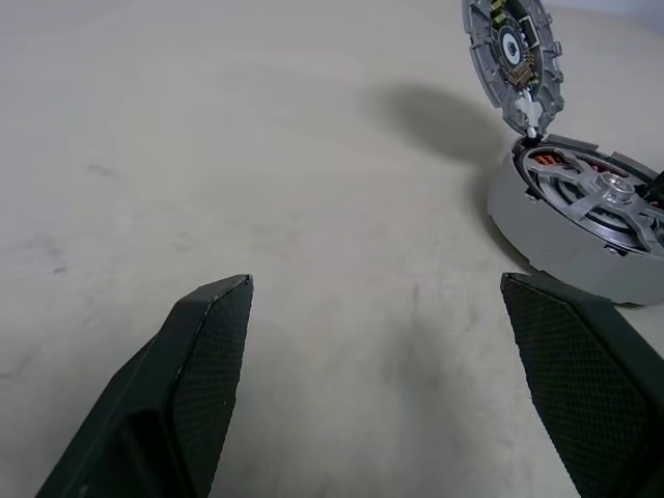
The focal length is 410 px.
Prompt: the depth at the spot at pixel (313,346)?
Response: About 13.0 cm

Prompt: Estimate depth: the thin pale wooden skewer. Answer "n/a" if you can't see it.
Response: n/a

Prompt: Tell me the distance from the camera to the housing. Answer "n/a" if you can't see it.
Response: About 15.6 cm

